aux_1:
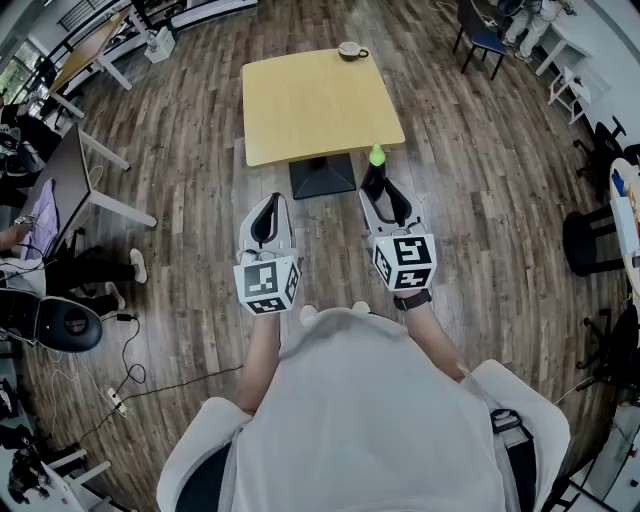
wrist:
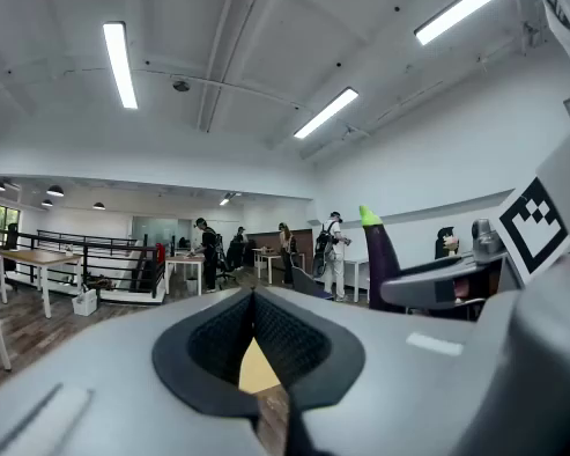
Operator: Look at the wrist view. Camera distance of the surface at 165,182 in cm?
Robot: 278
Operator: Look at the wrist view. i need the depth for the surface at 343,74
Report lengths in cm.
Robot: 212
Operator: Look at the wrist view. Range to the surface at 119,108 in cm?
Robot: 204
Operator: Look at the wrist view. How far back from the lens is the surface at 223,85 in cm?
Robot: 168
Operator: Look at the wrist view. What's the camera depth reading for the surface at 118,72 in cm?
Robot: 88
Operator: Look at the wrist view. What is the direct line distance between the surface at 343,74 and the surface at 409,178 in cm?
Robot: 209
